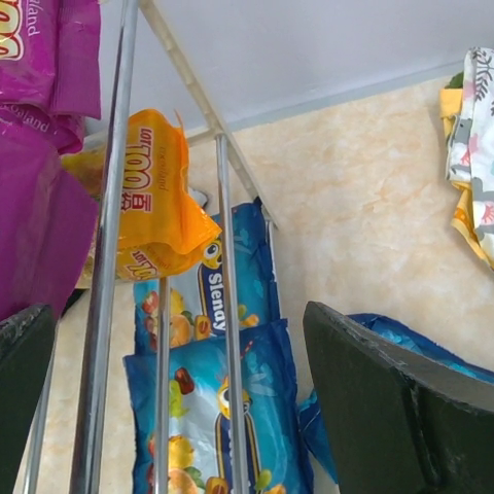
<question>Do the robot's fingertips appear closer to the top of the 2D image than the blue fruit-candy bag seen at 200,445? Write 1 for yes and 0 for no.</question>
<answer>1</answer>
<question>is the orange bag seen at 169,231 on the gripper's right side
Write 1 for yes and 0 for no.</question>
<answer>0</answer>
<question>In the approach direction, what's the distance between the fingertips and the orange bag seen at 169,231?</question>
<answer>~13.6 centimeters</answer>
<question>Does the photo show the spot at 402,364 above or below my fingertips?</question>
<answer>below</answer>
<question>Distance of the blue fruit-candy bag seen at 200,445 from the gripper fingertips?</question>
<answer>~31.6 centimeters</answer>
